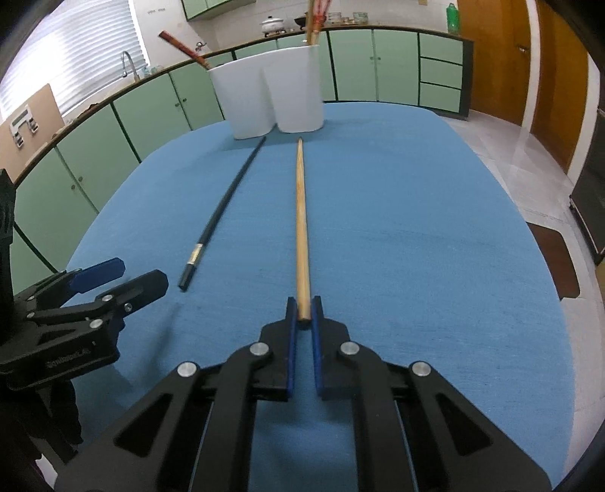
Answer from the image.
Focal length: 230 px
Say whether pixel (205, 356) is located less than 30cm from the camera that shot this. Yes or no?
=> yes
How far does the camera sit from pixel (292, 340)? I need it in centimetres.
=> 8.6
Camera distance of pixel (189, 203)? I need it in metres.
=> 0.230
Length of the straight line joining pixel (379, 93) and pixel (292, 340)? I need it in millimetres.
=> 2091
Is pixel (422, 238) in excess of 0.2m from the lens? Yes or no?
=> no
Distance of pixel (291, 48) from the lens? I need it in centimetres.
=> 19.4
